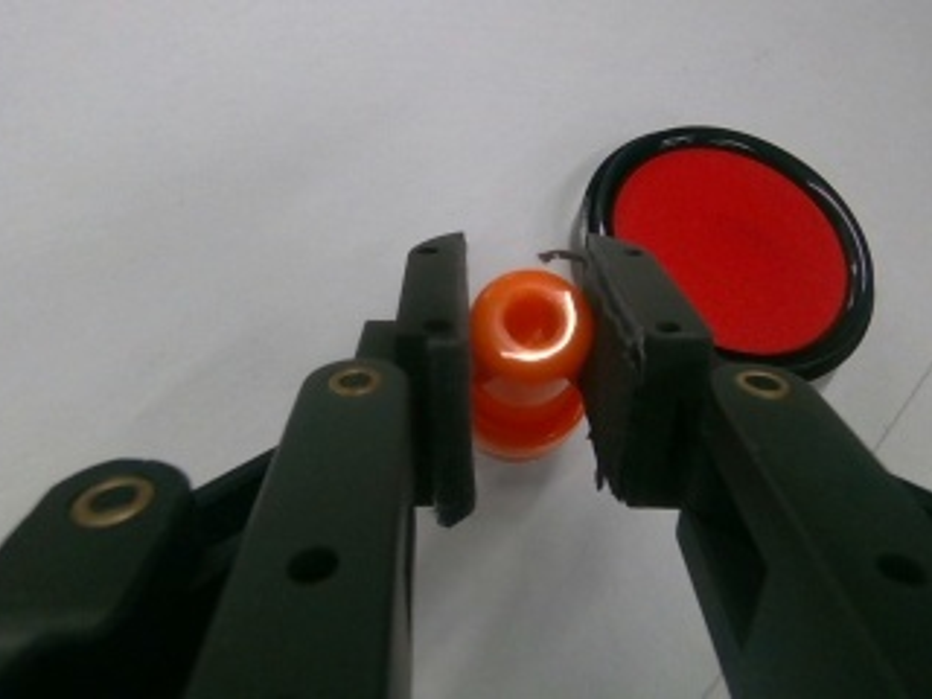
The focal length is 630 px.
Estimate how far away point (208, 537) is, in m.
0.07
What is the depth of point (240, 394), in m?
0.12
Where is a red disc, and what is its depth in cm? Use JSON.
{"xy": [735, 231], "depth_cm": 14.1}
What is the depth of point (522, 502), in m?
0.12
